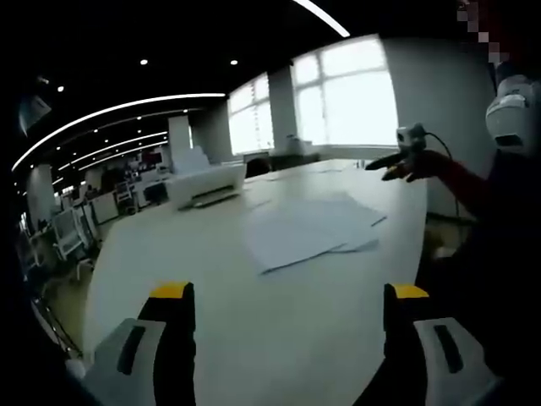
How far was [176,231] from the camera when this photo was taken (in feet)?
1.777

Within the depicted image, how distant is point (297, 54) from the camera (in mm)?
2459

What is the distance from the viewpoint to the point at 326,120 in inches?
103.08

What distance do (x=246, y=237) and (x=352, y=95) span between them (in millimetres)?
2668

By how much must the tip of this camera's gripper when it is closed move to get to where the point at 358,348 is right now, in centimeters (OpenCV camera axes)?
(9.1, 12.2, 2.2)

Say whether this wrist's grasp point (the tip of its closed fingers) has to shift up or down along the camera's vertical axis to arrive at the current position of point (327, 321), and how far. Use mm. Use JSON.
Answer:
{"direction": "down", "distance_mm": 108}

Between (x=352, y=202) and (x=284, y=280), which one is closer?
(x=284, y=280)

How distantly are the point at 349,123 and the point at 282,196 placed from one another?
221.2 cm

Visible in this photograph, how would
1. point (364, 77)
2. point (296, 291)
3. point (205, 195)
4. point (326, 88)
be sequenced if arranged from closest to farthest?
1. point (296, 291)
2. point (205, 195)
3. point (364, 77)
4. point (326, 88)

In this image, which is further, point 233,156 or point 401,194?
point 233,156

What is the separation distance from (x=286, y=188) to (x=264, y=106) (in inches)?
128.00

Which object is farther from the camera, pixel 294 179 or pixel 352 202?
pixel 294 179

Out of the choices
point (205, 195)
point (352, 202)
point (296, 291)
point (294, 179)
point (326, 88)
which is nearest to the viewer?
point (296, 291)

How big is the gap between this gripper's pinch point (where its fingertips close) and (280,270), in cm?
21.2

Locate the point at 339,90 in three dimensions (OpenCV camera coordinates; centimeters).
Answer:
(85.5, -176.6, 228.4)

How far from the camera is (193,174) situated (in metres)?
0.799

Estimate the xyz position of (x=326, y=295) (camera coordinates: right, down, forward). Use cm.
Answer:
(6.5, 14.2, 24.6)

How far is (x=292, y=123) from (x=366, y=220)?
300.7 centimetres

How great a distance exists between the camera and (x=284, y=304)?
0.241m

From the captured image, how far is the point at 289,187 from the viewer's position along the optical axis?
3.173 ft

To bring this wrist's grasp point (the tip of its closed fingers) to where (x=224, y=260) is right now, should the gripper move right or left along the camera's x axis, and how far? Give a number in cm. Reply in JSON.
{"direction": "left", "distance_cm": 13.1}

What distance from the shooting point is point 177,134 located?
186.22 inches

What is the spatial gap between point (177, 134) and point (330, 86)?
15.929 ft

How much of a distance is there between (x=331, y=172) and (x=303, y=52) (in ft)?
9.022

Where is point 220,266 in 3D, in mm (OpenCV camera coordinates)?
(-137, 132, 347)

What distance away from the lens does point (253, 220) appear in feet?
1.884

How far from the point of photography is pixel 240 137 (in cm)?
428.8
